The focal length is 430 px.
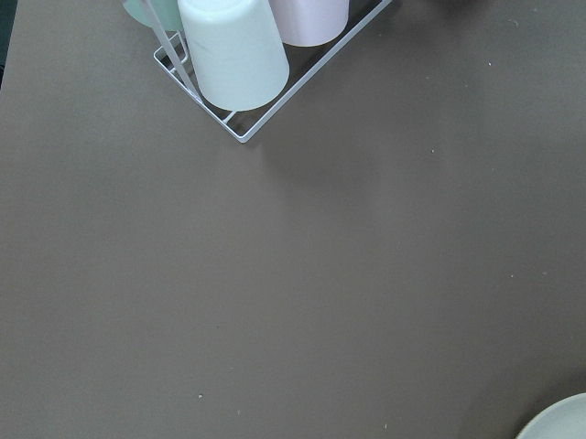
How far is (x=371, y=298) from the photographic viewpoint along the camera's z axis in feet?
1.294

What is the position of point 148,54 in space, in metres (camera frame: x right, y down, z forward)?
(-0.152, -0.177, 0.448)

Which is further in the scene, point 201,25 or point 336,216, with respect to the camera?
point 336,216

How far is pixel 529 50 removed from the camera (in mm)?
430

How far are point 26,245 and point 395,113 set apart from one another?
0.387m

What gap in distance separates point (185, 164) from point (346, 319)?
0.218 meters

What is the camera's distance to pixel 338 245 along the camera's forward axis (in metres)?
0.404

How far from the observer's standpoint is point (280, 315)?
0.396 metres

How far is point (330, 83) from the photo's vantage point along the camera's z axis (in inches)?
17.05

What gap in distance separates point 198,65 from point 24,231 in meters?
0.255

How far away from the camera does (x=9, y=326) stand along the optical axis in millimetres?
405

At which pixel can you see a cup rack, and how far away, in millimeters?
[282, 102], 428 millimeters

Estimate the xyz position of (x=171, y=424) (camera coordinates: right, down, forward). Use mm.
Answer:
(-110, 183, 383)

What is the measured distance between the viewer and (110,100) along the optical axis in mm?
441

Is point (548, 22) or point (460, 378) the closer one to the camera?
point (460, 378)

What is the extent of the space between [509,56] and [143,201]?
396mm

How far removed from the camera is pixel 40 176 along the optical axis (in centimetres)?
42.9

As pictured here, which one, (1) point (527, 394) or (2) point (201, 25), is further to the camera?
(1) point (527, 394)
